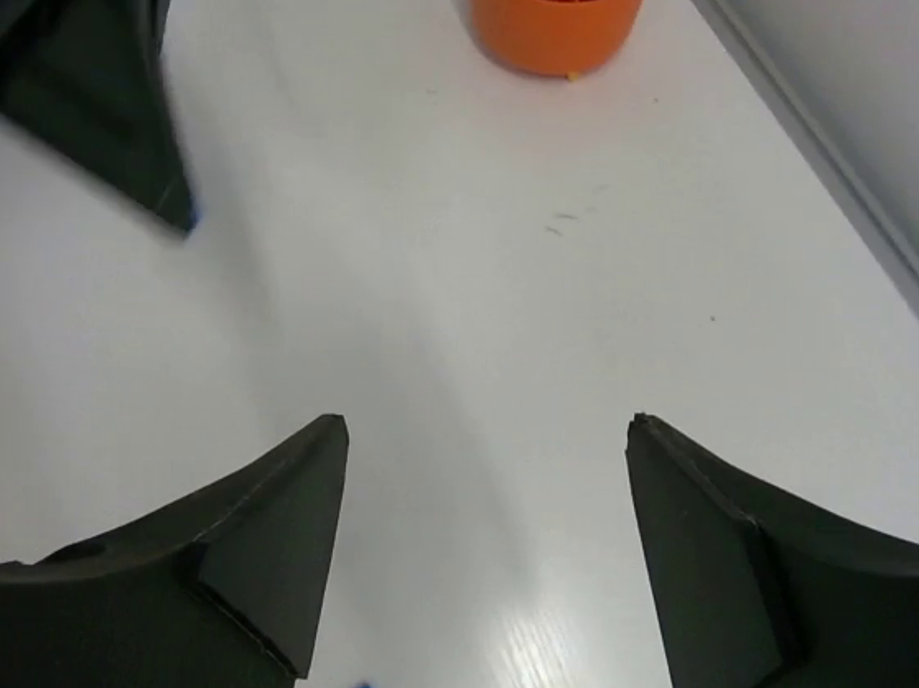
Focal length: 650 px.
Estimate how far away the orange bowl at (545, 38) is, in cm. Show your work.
Real span ≈ 13.5 cm
Edges: (471, 4), (639, 4)
Apparent span = 639 - 471 = 168 px
Depth = focal length * real span / apparent span = 650 * 13.5 / 168 = 52.2 cm
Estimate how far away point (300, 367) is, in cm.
46.7
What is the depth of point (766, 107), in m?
0.571
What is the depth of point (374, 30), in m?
0.576
